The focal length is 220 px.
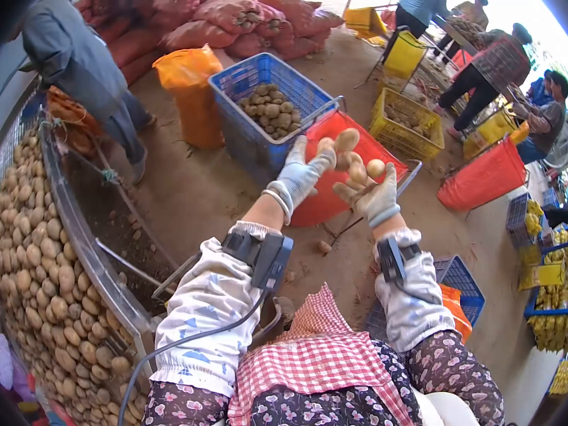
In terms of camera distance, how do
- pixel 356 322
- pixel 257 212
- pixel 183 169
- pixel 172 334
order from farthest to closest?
1. pixel 183 169
2. pixel 356 322
3. pixel 257 212
4. pixel 172 334

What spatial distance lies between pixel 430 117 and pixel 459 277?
1.22 m

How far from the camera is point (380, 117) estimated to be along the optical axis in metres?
1.26

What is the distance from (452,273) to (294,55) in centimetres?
215.1

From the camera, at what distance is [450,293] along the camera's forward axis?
827 millimetres

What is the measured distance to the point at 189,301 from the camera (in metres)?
0.22

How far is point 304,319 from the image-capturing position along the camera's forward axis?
681 mm

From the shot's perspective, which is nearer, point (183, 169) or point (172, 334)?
point (172, 334)

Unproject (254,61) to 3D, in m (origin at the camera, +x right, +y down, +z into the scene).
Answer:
(-0.151, -0.757, 0.892)

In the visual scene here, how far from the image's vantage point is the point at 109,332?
374mm

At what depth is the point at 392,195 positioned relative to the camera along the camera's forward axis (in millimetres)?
376

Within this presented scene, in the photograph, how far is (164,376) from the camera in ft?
0.50

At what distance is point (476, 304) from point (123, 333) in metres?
1.75

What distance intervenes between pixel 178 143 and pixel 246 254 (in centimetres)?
142.1

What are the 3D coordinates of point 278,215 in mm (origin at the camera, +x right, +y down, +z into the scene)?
(-8, 4, 299)

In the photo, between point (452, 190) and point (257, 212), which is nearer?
point (257, 212)

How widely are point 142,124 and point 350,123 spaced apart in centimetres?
145.1

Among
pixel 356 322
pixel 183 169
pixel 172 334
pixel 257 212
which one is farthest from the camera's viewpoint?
pixel 183 169

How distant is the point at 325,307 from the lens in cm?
64.1

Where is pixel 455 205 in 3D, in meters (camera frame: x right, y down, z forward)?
(1.251, -0.066, 1.233)

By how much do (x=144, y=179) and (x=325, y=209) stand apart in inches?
48.85

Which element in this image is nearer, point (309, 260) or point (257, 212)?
point (257, 212)

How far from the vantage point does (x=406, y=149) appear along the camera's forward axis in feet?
4.42
